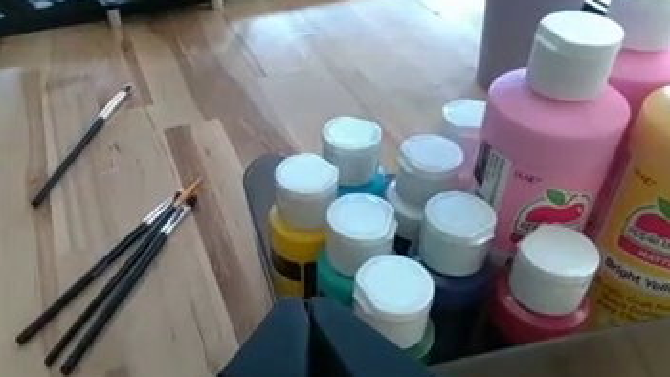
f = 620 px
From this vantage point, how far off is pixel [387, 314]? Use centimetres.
roughly 21.3 centimetres
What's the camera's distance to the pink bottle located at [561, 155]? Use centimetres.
roughly 23.6 centimetres
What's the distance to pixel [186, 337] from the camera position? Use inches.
roughly 12.6 inches
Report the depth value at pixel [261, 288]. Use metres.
roughly 0.349 metres
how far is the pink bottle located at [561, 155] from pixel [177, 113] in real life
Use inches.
roughly 13.0 inches
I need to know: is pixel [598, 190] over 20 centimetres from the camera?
yes
